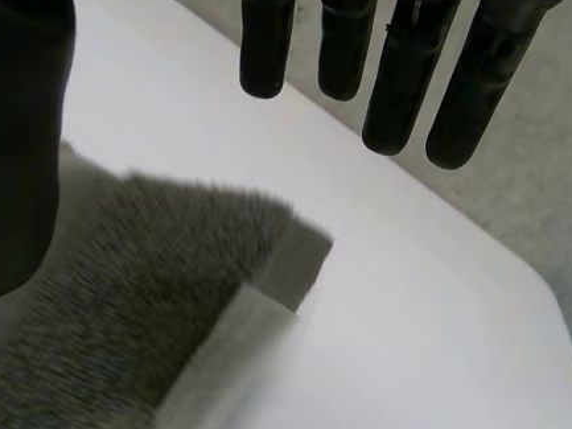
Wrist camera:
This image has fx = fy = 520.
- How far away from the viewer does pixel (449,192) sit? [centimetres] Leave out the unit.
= 64.7
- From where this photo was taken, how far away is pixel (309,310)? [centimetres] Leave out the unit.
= 30.6
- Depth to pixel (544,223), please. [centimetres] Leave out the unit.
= 63.3
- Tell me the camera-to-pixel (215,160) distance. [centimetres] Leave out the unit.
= 39.5
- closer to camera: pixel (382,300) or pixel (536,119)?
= pixel (382,300)
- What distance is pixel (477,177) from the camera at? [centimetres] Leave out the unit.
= 63.2
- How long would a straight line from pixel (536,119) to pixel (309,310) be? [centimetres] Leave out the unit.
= 42.0
